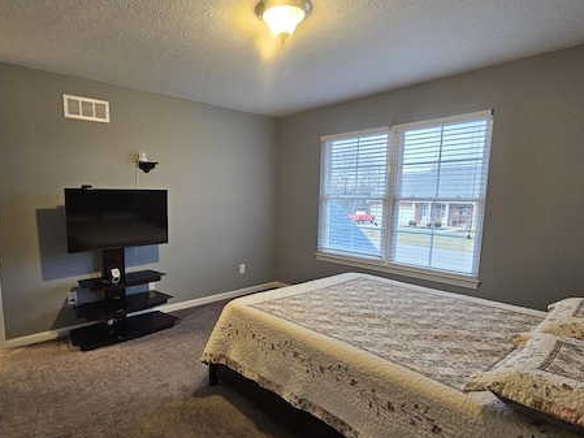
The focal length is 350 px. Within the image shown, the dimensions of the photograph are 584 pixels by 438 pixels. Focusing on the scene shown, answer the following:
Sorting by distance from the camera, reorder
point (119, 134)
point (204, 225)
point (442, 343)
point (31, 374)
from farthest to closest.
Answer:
point (204, 225)
point (119, 134)
point (31, 374)
point (442, 343)

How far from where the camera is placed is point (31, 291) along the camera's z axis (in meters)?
2.86

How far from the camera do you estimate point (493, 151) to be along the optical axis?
10.5 ft

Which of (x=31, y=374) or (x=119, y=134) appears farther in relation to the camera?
(x=119, y=134)

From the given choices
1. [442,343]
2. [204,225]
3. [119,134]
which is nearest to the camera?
[442,343]

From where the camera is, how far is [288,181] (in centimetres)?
486

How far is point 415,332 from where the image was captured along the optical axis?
200cm

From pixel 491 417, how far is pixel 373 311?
1.10 metres

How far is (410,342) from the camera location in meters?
1.85

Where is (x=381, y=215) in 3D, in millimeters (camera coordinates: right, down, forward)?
(946, -22, 3967)

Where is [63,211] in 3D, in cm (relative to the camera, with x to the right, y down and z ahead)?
(-213, -7, 302)

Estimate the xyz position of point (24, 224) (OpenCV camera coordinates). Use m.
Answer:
(-2.35, 0.05, 2.81)

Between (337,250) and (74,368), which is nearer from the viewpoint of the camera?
(74,368)

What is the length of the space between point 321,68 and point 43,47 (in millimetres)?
2150

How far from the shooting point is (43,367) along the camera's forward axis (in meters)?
2.47

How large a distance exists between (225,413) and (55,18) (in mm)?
2664

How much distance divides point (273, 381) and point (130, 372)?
1.29 meters

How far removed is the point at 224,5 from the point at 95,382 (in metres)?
2.64

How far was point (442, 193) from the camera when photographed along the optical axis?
3.51 meters

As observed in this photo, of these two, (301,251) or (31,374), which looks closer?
(31,374)

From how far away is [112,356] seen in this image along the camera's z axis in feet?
8.90

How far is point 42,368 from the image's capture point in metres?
2.45

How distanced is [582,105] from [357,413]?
107 inches
